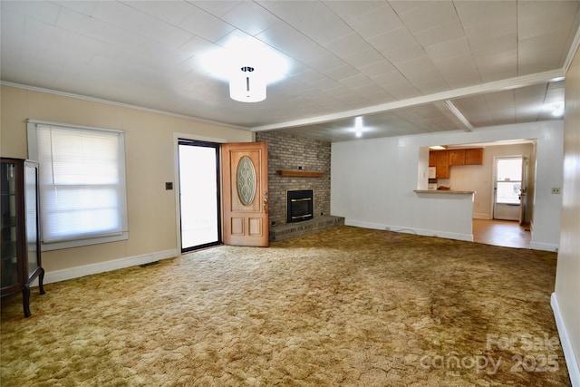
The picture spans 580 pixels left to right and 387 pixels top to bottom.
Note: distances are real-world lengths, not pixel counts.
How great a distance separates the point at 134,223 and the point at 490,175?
9.82m

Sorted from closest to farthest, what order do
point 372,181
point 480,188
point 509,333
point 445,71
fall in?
point 509,333
point 445,71
point 372,181
point 480,188

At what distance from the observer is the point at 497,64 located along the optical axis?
242 cm

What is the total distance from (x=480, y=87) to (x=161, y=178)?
454 centimetres

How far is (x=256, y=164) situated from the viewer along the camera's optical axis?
4.91 meters

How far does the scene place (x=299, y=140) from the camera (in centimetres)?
661

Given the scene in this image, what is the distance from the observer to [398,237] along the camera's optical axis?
5.68m

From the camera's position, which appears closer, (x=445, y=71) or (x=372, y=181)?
(x=445, y=71)

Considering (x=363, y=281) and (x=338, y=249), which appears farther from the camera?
(x=338, y=249)

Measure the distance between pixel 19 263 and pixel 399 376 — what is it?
3389 millimetres

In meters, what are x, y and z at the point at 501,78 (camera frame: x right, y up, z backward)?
(2.25, 1.22, -2.72)

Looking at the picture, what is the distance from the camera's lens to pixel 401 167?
6320mm

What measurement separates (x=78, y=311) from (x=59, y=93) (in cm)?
260

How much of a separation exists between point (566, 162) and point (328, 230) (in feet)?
15.3

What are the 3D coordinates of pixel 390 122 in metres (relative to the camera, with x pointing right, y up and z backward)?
(1.92, 1.35, -4.90)

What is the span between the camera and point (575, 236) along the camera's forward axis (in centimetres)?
185

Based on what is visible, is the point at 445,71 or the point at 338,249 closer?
the point at 445,71

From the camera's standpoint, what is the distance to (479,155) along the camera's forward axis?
26.7ft

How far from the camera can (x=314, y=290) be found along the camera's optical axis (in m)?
2.99

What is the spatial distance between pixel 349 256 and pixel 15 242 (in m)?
4.09

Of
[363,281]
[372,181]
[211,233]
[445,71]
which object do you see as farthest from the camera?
[372,181]

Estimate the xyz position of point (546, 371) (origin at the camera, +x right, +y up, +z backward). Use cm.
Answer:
(174, -121, -175)

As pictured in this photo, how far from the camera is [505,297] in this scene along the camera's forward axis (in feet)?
9.14
